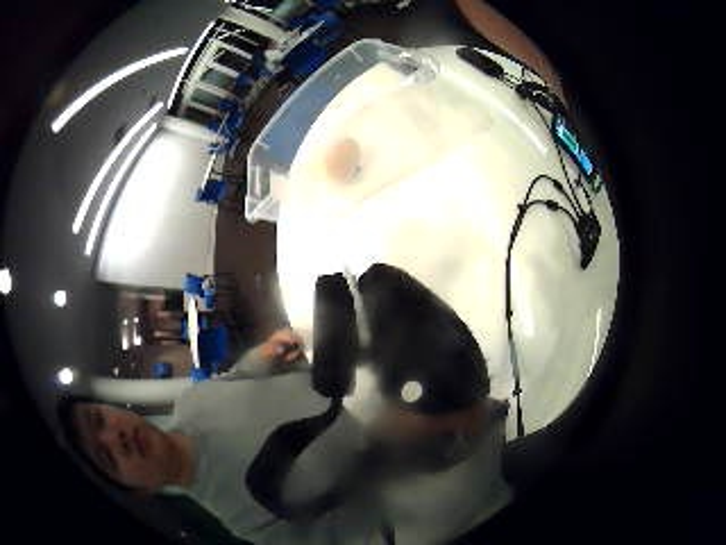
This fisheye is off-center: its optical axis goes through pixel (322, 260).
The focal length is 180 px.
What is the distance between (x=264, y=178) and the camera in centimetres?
42.9

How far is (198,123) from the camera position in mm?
3966

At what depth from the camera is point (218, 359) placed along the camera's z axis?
1.680 metres

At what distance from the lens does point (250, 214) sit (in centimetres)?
33.9

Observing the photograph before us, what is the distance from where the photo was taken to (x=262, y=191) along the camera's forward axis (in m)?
0.409

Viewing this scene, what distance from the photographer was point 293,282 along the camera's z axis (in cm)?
48.6

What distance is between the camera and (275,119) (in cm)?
36.9
